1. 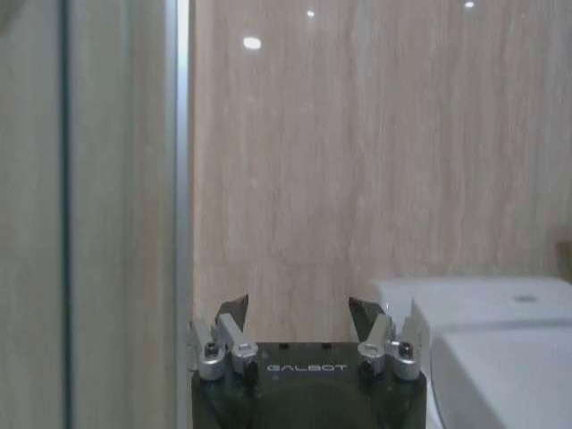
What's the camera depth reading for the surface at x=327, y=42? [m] 0.649 metres
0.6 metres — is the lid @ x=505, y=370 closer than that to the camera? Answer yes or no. yes
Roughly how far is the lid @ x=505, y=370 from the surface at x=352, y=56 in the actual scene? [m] 0.533 metres
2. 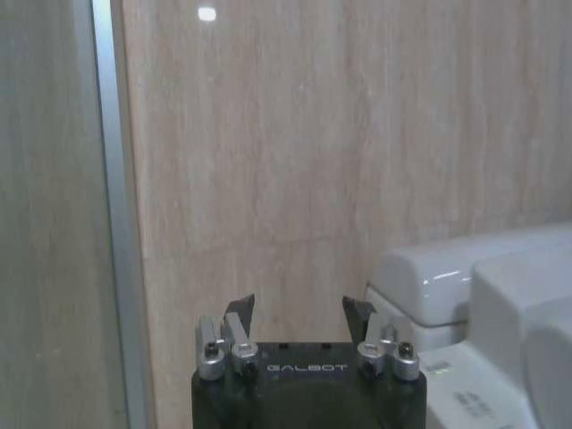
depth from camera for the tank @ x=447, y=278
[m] 0.371 metres
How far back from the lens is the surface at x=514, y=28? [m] 0.563 metres
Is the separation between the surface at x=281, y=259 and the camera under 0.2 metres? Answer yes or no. no
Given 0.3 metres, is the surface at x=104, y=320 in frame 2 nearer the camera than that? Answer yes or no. no
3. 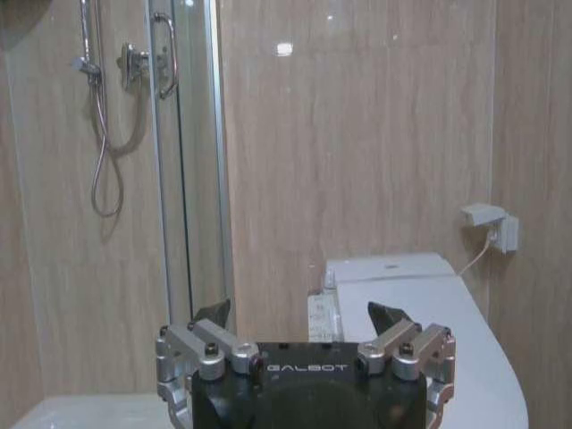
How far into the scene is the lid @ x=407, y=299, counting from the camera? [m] 0.798 metres
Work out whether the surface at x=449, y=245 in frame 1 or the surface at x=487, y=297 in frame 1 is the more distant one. the surface at x=449, y=245 in frame 1
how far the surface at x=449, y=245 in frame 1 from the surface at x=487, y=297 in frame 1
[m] 0.249 metres
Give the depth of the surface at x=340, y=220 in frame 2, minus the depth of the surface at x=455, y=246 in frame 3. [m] -0.645 metres
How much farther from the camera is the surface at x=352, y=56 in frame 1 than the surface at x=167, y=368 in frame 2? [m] 0.217 metres
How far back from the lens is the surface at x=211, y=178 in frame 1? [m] 0.627 metres
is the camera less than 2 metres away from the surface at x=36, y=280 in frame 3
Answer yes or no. yes
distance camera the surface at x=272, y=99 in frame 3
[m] 1.119 metres
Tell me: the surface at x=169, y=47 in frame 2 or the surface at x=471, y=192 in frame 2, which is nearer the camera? the surface at x=169, y=47 in frame 2
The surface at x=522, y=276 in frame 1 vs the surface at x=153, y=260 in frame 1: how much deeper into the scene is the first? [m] 0.150 metres
